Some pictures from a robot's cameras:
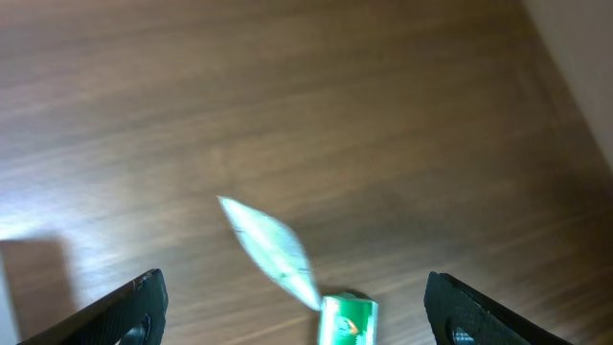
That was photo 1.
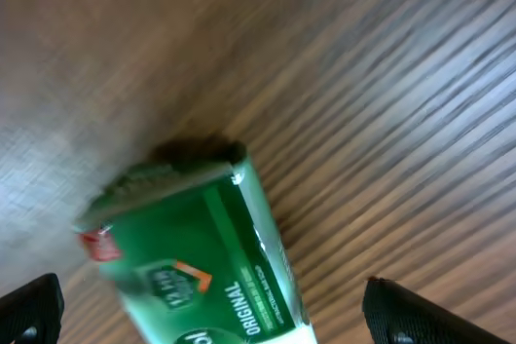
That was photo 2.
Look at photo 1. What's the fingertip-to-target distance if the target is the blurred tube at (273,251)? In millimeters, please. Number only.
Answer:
274
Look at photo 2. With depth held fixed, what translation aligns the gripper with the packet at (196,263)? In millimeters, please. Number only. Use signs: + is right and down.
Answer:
(-7, -9)
